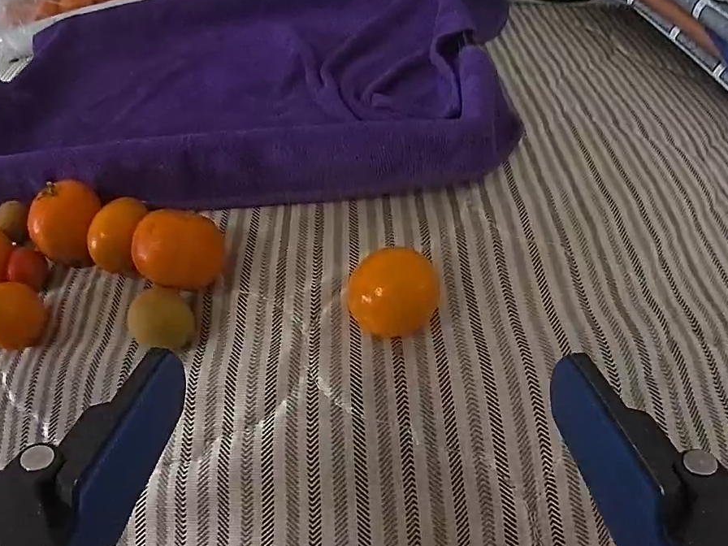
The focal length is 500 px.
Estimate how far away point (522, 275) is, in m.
0.206
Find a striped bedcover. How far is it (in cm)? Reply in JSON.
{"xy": [363, 530], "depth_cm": 14.0}
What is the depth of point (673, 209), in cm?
22.1
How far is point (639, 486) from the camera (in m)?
0.066
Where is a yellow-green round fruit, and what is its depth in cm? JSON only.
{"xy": [160, 321], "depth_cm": 18.2}
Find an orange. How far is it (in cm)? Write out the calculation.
Pixel: (395, 284)
Edge pixels: (346, 292), (439, 292)
Apparent size = 439 - 346 = 93 px
Physical size ≈ 3.4 cm
Depth = focal length × physical size / apparent size = 500 × 3.4 / 93 = 18.3 cm
